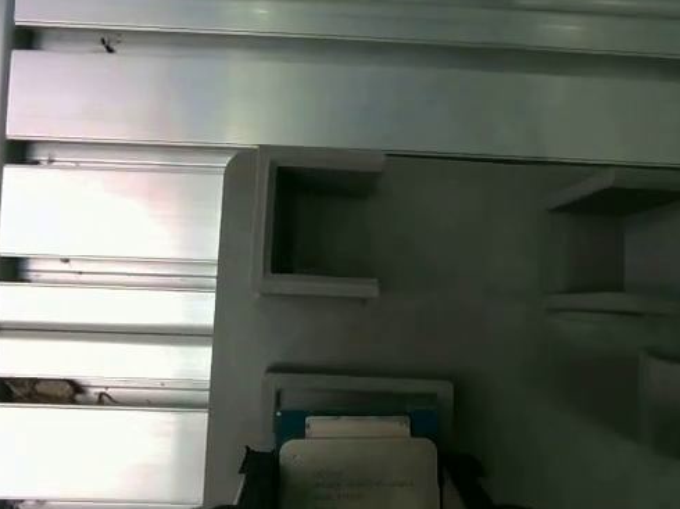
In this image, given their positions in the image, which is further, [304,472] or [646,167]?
[646,167]

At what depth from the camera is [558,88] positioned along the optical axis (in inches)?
7.66

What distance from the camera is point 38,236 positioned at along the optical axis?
18.1 cm

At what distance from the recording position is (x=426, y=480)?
0.476ft

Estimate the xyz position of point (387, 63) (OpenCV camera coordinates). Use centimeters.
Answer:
(1.7, -6.7, 19.3)

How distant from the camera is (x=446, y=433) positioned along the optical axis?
0.16 metres

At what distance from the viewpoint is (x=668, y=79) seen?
19.9cm

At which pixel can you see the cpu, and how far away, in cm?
[357,506], 14.3 cm

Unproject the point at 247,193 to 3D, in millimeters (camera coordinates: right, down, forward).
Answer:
(-31, -20, 182)

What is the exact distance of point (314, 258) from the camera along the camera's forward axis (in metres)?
0.18

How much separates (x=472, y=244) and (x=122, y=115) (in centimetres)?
12.5

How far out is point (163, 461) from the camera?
17.8 cm

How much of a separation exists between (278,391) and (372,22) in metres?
0.13

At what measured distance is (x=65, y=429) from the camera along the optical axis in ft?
0.58

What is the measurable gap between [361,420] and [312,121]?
0.327 feet

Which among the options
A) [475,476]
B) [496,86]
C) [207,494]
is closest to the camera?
[475,476]

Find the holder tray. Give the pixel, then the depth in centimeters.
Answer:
[507,366], 18.0 centimeters

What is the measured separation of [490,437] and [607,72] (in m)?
0.13

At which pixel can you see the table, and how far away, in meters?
(106, 214), 0.182 meters

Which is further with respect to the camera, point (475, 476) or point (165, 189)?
point (165, 189)
